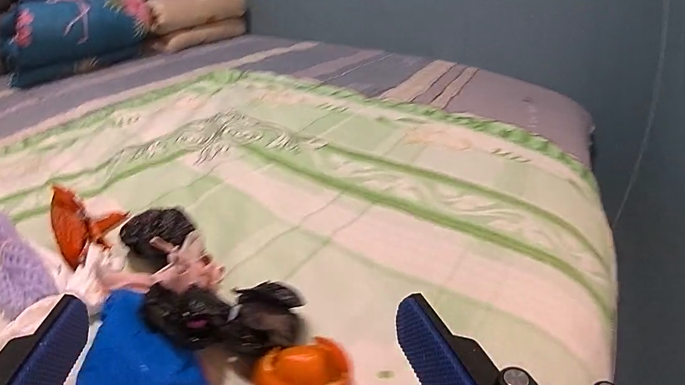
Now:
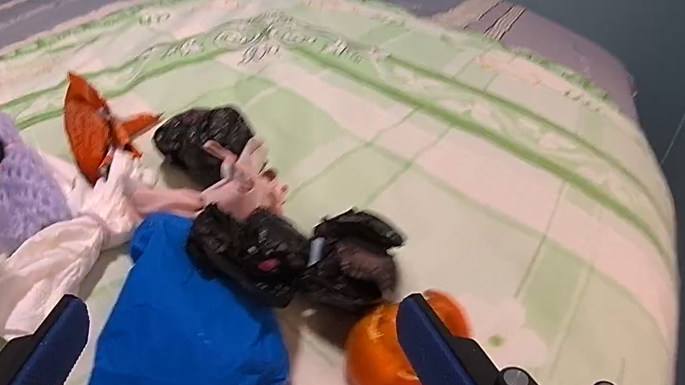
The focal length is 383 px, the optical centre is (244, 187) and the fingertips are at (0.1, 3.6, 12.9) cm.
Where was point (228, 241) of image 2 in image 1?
[170, 309]
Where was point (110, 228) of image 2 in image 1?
[87, 301]
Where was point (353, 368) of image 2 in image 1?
out of view
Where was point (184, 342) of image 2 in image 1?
[133, 372]
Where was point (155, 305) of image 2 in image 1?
[115, 349]
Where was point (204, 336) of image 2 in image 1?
[144, 367]
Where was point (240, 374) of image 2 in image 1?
out of view
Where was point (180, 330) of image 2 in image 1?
[130, 365]
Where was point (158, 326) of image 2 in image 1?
[117, 362]
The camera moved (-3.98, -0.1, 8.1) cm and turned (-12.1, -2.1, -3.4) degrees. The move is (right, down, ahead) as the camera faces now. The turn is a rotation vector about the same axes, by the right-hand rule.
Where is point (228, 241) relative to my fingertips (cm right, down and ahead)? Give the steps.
Same point in image 1: (170, 309)
Lens distortion: too large to triangulate
Depth by eye ≈ 20.0 cm
Right of the camera = (x - centre x) * depth / focal length = (228 - 244) * 20.0 / 383 = -0.8 cm
Down from the camera = (y - centre y) * depth / focal length = (241 - 187) * 20.0 / 383 = 2.8 cm
Offset = (right, down, depth) - fingertips = (-0.8, 2.8, 20.0) - (0.1, 3.6, 12.9) = (-0.9, -0.8, 7.1) cm
Would the fingertips close on that exact spot? no
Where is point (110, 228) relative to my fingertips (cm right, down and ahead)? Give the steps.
Same point in image 1: (87, 301)
Lens distortion: too large to triangulate
Depth by eye ≈ 21.8 cm
Right of the camera ≈ -8.0 cm
Down from the camera ≈ 2.5 cm
Offset = (right, down, depth) - fingertips = (-8.0, 2.5, 21.8) - (0.1, 3.6, 12.9) = (-8.1, -1.1, 8.9) cm
Would the fingertips close on that exact spot? no
